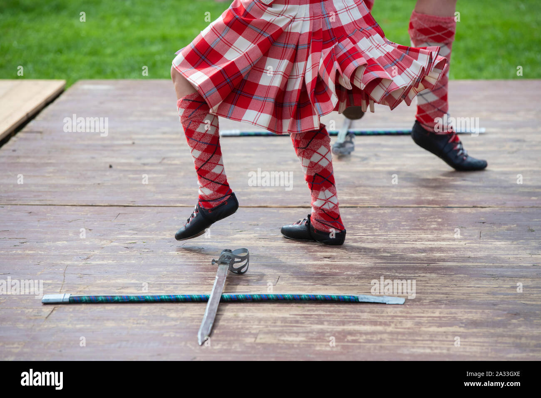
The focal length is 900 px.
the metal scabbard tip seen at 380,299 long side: 0.13 meters
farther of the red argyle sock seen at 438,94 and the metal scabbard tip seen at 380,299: the red argyle sock
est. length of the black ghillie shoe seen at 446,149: 0.29 meters
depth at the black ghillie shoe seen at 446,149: 3.17 meters
